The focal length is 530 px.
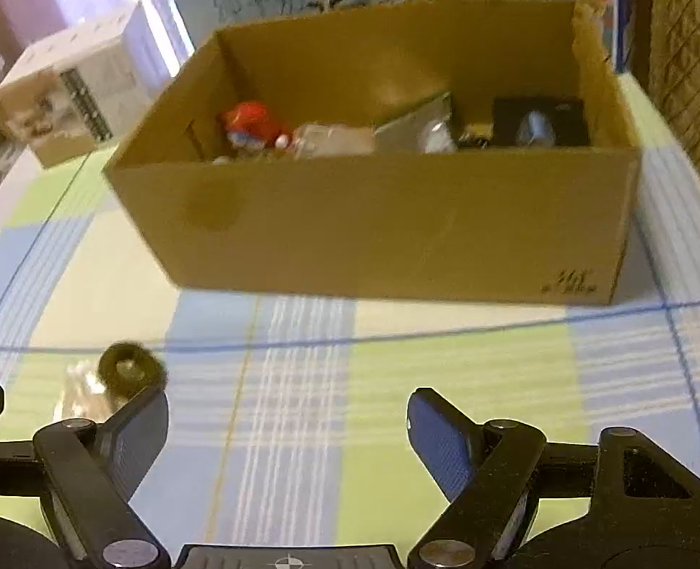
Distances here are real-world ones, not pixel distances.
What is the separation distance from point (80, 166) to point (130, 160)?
30.1 centimetres

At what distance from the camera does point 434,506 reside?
0.280m

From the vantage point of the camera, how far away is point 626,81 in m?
0.495

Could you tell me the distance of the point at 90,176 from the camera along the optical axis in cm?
57.1

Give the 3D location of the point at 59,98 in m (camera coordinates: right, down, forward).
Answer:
(-0.335, -0.218, 0.538)

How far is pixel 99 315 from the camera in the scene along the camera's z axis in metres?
0.424

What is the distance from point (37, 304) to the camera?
0.449 metres

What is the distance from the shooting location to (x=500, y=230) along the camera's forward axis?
0.302 m

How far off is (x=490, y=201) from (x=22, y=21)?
5.611ft

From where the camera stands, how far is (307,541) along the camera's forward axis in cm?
27.8

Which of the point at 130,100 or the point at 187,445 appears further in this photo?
the point at 130,100

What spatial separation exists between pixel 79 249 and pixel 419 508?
1.322 feet

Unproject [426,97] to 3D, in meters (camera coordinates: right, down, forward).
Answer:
(0.072, -0.170, 0.473)

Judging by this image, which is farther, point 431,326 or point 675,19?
point 675,19

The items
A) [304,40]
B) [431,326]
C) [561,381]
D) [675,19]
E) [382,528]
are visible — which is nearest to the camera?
[382,528]

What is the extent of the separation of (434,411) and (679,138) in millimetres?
695

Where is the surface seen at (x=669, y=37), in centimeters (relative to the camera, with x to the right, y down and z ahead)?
(40.8, -29.8, 53.6)

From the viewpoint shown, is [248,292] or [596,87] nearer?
[596,87]

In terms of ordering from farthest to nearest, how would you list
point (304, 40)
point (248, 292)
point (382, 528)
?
point (304, 40) > point (248, 292) > point (382, 528)

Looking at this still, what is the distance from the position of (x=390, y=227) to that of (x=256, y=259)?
10.4 cm

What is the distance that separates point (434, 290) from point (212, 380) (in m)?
0.164

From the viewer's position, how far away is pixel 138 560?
54 mm

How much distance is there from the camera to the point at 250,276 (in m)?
0.389
